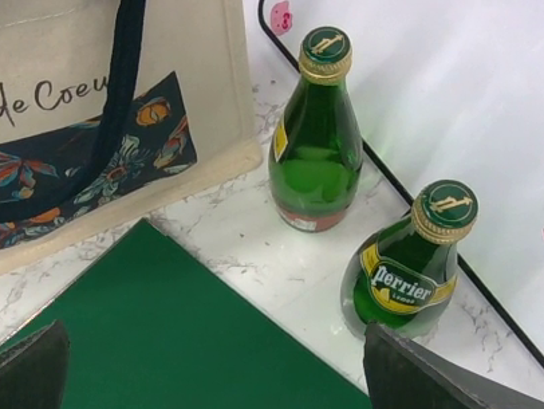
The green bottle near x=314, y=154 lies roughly 222 millimeters from the fingertips.
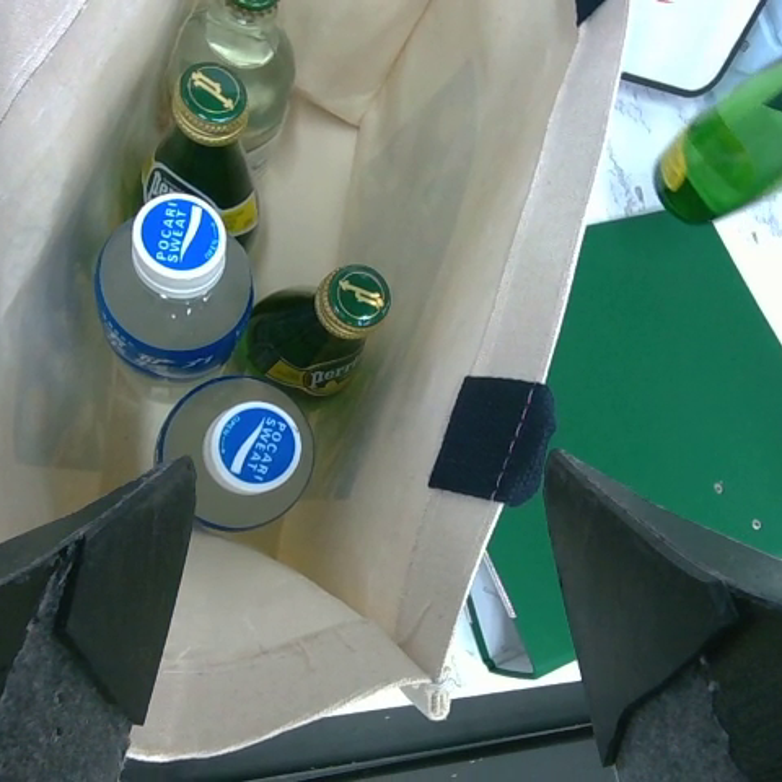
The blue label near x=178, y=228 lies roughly 111 millimeters from the fingertips.
